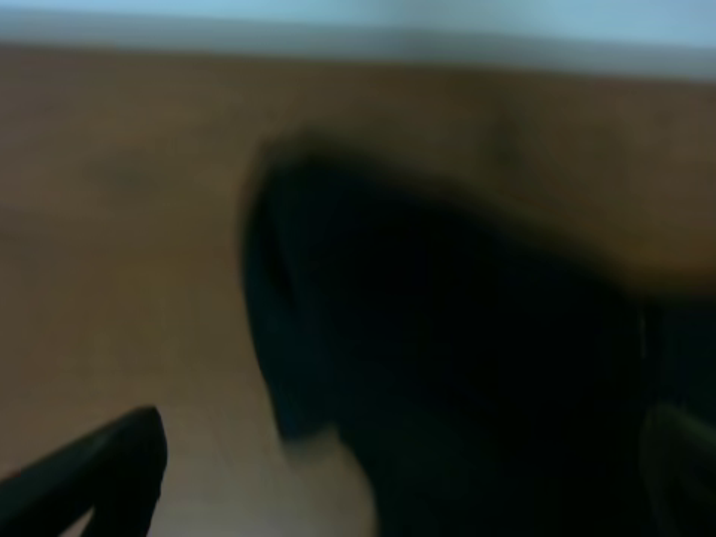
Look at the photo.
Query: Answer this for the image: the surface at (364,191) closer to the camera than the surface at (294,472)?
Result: no
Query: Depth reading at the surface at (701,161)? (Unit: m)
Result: 0.304
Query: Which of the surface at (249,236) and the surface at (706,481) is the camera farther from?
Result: surface at (249,236)
